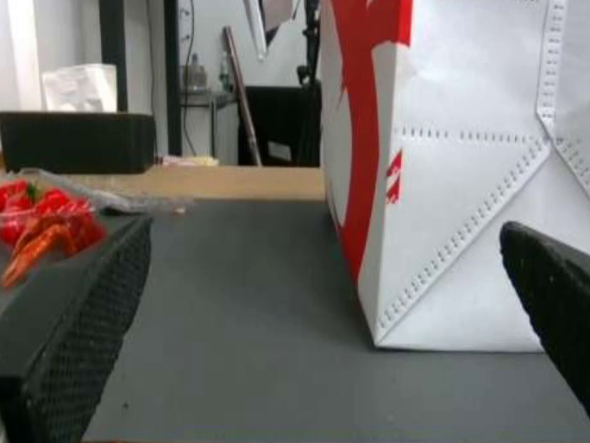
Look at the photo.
From the viewpoint of this photo, the bag @ [477, 160] is 23 centimeters away.
The depth of the black box @ [76, 143] is 71 centimeters.
A straight line from the bag @ [477, 160] to the black box @ [76, 143] would be 68 centimeters long.
The camera sees the surface at [559, 125] at a depth of 24 centimeters.
When the surface at [426, 129] and the surface at [36, 295] are compared by camera distance, the farther is the surface at [426, 129].
The surface at [395, 140] has a depth from the camera of 23 centimeters.
The camera depth at the surface at [532, 186] is 24 centimeters.
